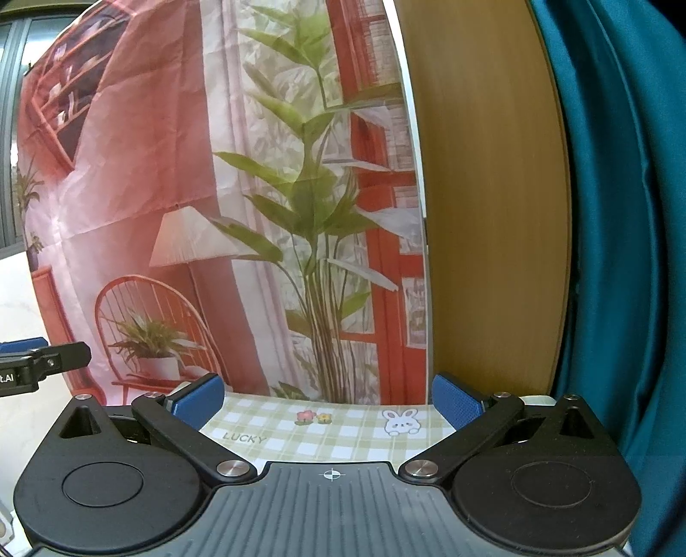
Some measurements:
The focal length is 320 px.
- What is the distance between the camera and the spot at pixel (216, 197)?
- That's 61 cm.
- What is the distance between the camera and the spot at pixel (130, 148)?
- That's 59 cm.
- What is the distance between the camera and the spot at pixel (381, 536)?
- That's 4 cm.
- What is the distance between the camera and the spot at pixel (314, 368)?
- That's 74 cm.
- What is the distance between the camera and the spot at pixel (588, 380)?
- That's 46 cm.
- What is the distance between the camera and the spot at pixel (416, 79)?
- That's 49 cm.
